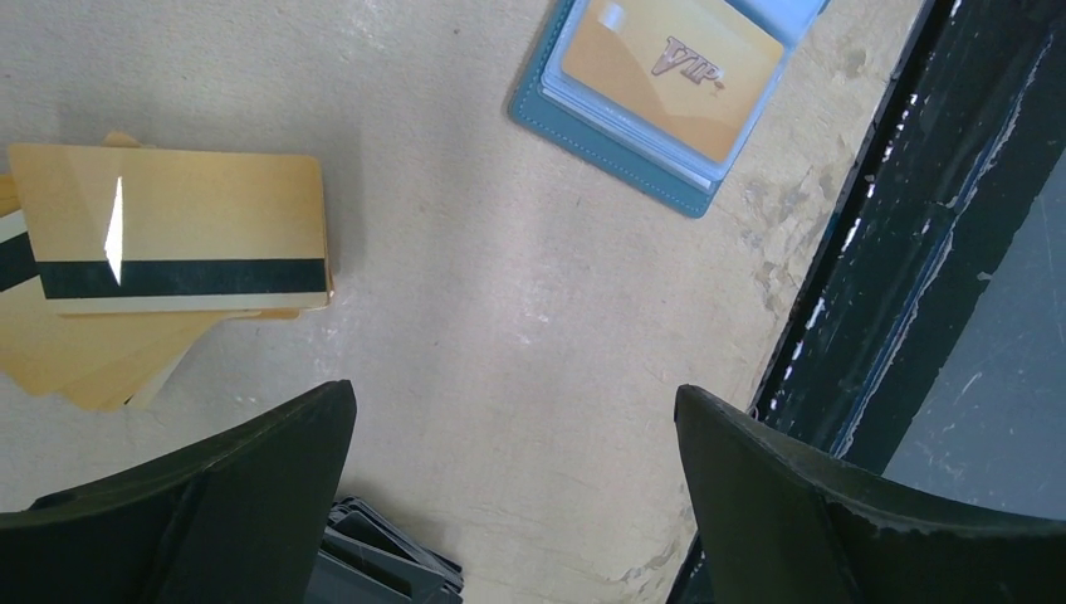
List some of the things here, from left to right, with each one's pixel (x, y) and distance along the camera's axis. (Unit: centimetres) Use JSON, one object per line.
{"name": "gold VIP card", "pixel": [126, 229], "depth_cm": 17.1}
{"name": "blue card holder", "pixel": [533, 110], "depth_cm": 21.3}
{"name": "gold VIP card", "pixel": [695, 71], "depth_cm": 21.9}

